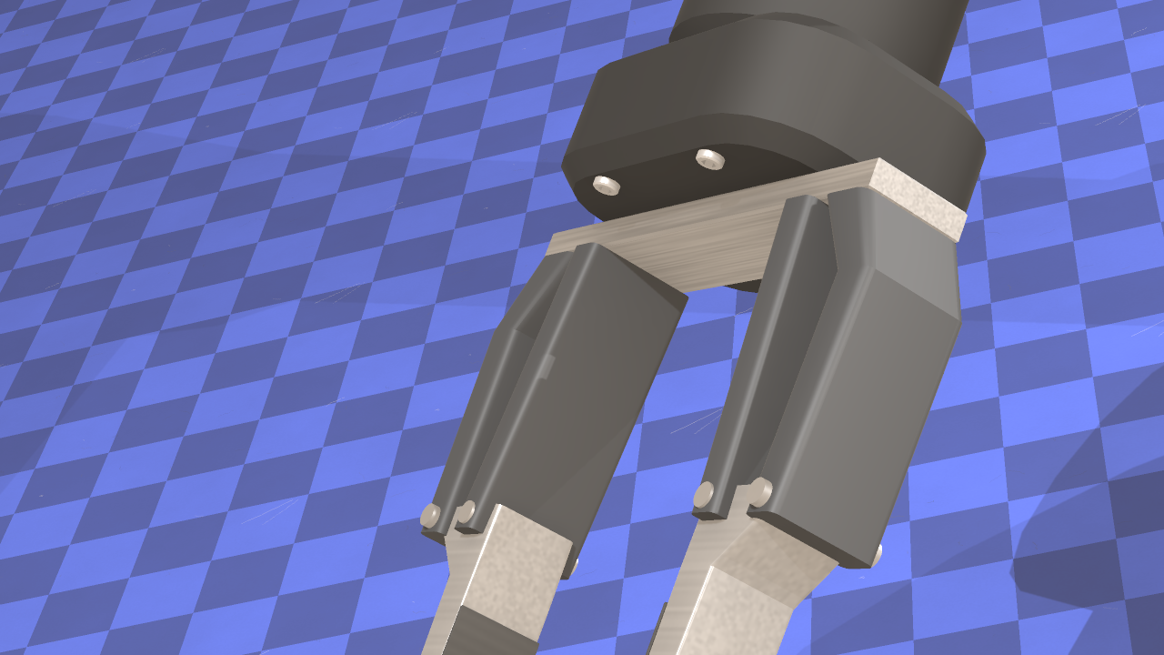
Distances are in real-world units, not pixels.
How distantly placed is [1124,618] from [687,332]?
0.287m

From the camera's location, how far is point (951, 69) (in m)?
1.253

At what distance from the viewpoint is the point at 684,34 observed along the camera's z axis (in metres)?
0.512

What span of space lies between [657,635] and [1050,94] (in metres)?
0.790

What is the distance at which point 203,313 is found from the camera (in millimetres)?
1265

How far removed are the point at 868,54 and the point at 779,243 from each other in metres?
0.037

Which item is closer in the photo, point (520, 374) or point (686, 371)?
point (520, 374)

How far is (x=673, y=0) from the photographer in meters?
1.419

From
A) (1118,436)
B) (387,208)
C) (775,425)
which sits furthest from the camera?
(387,208)

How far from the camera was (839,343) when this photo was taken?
0.444 m

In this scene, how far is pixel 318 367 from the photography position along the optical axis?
1.186m

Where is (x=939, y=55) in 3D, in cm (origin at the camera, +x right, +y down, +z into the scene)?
(6.5, -5.0, 51.1)

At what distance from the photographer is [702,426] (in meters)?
1.051

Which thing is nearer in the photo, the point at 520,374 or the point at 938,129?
the point at 938,129

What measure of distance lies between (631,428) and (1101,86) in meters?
0.706

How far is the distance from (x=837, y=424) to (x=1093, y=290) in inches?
24.75

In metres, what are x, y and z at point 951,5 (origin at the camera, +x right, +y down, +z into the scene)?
(0.067, -0.059, 0.511)

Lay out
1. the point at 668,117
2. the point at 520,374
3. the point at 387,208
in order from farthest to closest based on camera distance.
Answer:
the point at 387,208, the point at 520,374, the point at 668,117

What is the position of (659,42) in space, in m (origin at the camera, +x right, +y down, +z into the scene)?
(0.038, -0.140, 1.378)

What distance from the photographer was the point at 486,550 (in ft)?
1.688

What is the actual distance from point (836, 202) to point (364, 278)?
31.31 inches

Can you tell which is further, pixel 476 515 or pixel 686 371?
pixel 686 371

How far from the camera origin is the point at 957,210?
46.8 cm
